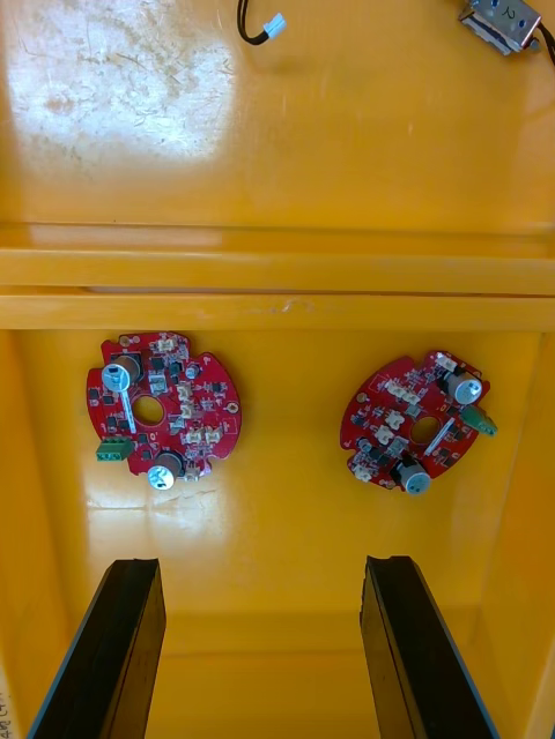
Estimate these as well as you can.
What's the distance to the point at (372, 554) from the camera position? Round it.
31 centimetres
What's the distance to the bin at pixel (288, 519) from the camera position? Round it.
30 centimetres
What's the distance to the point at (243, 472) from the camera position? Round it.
28 centimetres
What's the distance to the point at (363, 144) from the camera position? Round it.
23 centimetres
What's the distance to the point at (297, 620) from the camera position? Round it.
33 centimetres
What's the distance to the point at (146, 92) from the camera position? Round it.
21 centimetres
